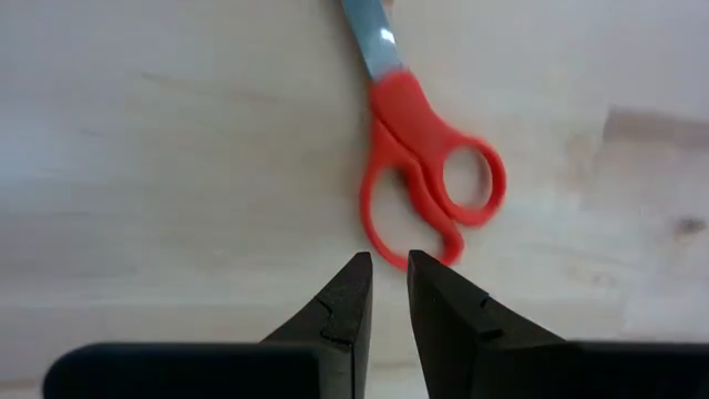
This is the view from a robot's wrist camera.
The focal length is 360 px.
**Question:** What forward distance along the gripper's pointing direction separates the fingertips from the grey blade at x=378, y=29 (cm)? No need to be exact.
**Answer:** Approximately 3 cm.

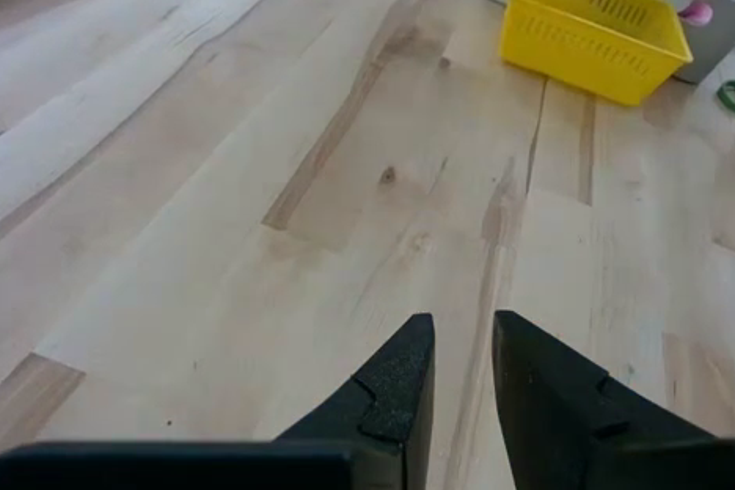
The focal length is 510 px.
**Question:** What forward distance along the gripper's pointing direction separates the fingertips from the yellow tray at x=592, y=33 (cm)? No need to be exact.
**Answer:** Approximately 32 cm.

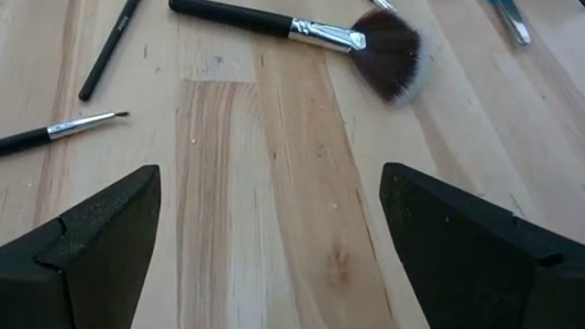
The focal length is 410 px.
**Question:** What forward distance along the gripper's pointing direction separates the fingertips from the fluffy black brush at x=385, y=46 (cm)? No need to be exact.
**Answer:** Approximately 13 cm.

